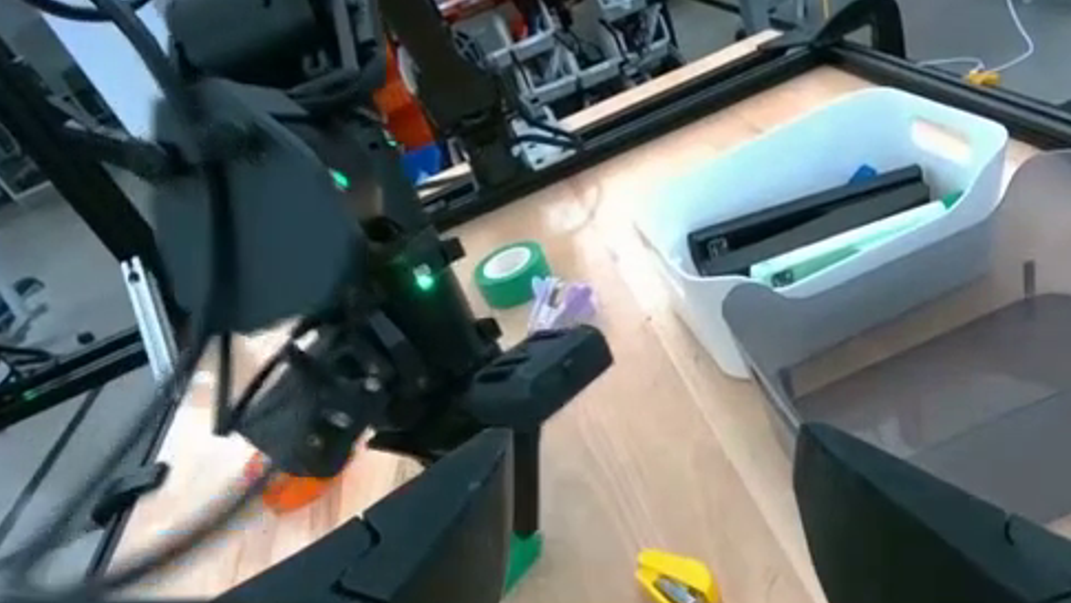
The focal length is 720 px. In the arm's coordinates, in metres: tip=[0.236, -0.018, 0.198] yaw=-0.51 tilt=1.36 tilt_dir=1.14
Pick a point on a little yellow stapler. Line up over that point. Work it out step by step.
Little yellow stapler: at (676, 579)
Where the gripper would land: below the picture
Error right in the picture ≈ -0.039 m
Error up in the picture ≈ 0.119 m
Picture right, in the arm's axes = (cos(yaw), sin(yaw)) = (cos(-0.51), sin(-0.51)) = (0.873, -0.488)
Picture up, in the arm's axes = (-sin(yaw), cos(yaw)) = (0.488, 0.873)
Move = error right * picture right + error up * picture up = -0.039 * (0.873, -0.488) + 0.119 * (0.488, 0.873) = (0.024, 0.123) m
Target = tip + move = (0.236, -0.018) + (0.024, 0.123) = (0.260, 0.105) m
Length of the move = sqrt(0.024^2 + 0.123^2) = 0.125 m
Lined up before the move (within 0.02 m)? 0.125 >= 0.02, so no
